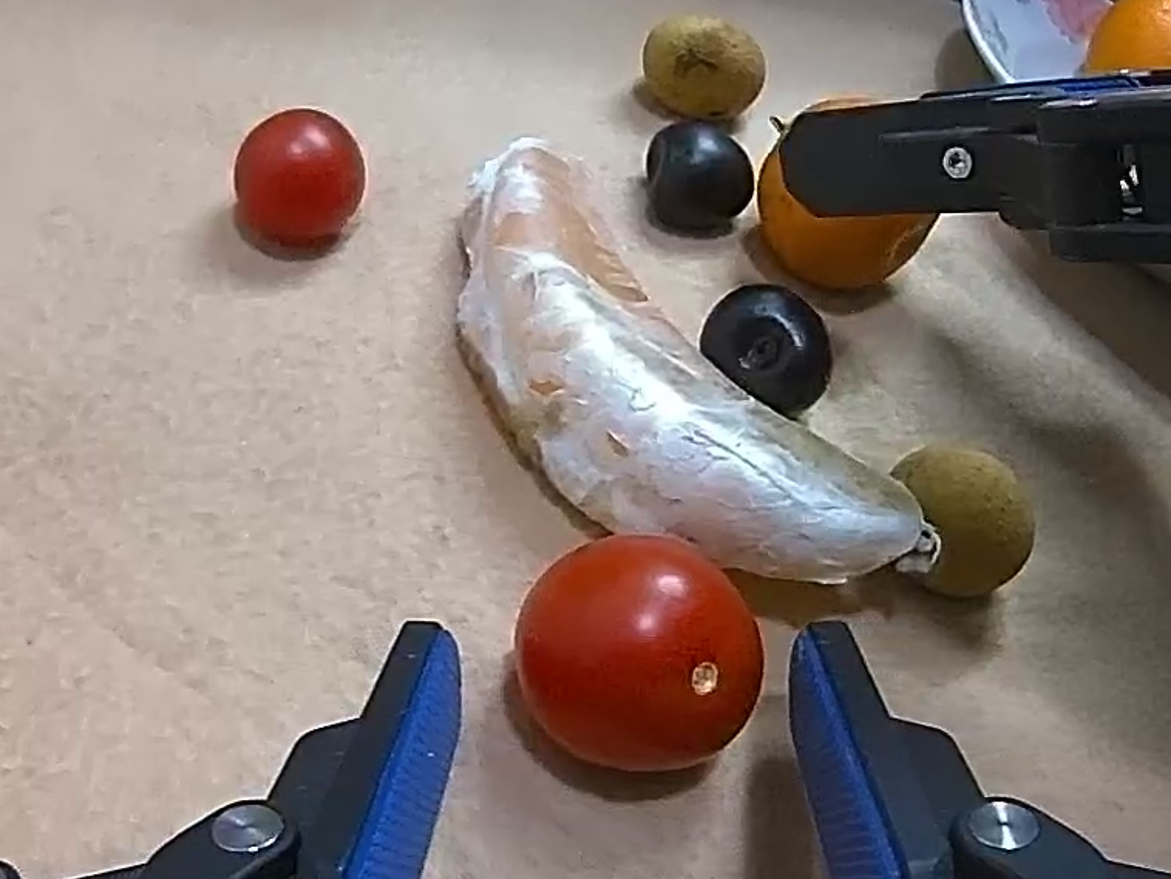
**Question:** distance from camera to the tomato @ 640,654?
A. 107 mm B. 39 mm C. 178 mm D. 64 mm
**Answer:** A.

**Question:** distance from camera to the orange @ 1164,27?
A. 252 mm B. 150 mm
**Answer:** A.

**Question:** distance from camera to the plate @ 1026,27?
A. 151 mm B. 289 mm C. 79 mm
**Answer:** B.

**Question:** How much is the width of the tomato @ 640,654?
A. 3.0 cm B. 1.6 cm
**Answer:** A.

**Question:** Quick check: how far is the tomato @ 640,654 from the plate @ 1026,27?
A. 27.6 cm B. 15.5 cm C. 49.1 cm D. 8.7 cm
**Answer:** A.

